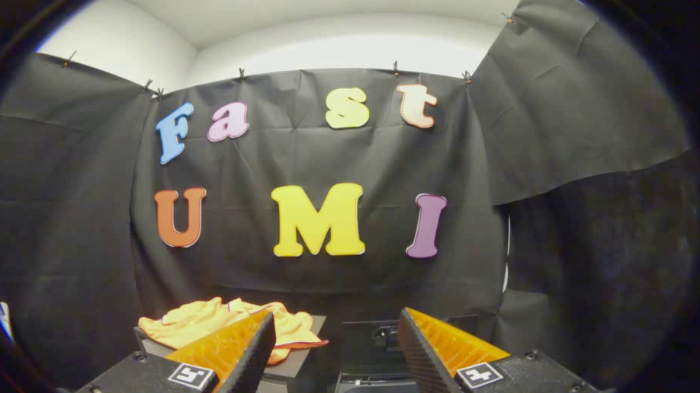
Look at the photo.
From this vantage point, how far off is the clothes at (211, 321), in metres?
0.420 m.

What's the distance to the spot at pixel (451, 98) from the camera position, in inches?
42.5 in.

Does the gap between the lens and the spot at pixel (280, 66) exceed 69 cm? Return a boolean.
True

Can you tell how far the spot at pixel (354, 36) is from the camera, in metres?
1.263 m.

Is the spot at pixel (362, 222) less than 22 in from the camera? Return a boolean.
False

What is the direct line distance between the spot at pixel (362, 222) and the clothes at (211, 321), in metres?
0.673 m.

